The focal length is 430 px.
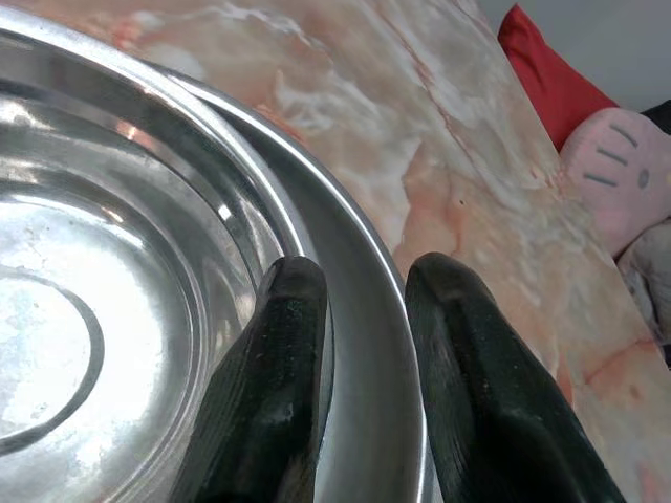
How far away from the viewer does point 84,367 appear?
0.12 meters

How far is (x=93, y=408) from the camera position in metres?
0.11

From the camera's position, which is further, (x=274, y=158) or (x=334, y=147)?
(x=334, y=147)

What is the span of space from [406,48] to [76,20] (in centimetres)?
25.6

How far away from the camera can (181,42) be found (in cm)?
21.4

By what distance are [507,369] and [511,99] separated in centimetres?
44.6

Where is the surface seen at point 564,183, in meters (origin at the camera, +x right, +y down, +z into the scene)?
(0.217, -0.065, 0.406)

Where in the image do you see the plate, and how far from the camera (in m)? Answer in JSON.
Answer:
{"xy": [368, 347], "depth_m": 0.154}

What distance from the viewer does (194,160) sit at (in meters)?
0.12

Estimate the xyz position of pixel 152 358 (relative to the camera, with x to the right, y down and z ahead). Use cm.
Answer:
(-5.5, 3.2, 12.6)

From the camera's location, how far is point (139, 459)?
4.35 inches

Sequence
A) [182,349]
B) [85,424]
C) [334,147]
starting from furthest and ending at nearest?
[334,147], [182,349], [85,424]

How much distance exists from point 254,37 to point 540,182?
26.7 cm

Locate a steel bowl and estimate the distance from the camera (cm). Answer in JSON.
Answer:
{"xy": [94, 314], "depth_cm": 12.3}

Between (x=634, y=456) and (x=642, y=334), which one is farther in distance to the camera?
(x=642, y=334)

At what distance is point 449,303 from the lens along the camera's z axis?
78 millimetres

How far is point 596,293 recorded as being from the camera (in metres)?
0.32

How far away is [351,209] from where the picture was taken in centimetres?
17.5

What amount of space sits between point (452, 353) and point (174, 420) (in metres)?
0.09
